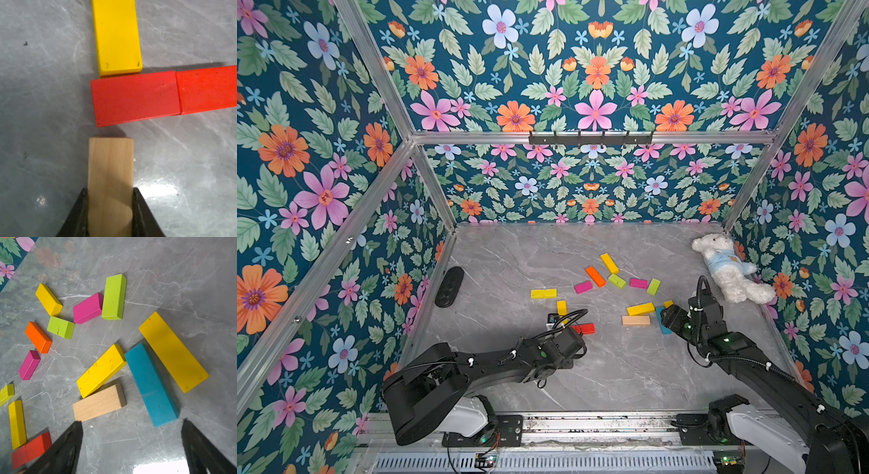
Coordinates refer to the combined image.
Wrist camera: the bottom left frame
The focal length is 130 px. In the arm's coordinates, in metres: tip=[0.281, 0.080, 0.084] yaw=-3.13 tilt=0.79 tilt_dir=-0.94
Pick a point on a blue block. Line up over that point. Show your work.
Blue block: at (150, 384)
Where the gripper would land: (155, 410)
Error right in the picture ≈ -0.005 m
Error up in the picture ≈ 0.025 m
Picture right, in the arm's axes = (cos(yaw), sin(yaw)) = (cos(-3.13), sin(-3.13)) = (-1.000, -0.012)
Picture up, in the arm's axes = (-sin(yaw), cos(yaw)) = (0.012, -1.000)
Move = error right · picture right + error up · picture up = -0.005 · (-1.000, -0.012) + 0.025 · (0.012, -1.000) = (0.005, -0.025) m
New position = tip + move = (0.281, 0.080) + (0.005, -0.025) = (0.286, 0.055) m
Length of the move = √(0.005² + (-0.025)²) = 0.025 m
Lined up to begin with (within 0.02 m)? 0.025 ≥ 0.02, so no
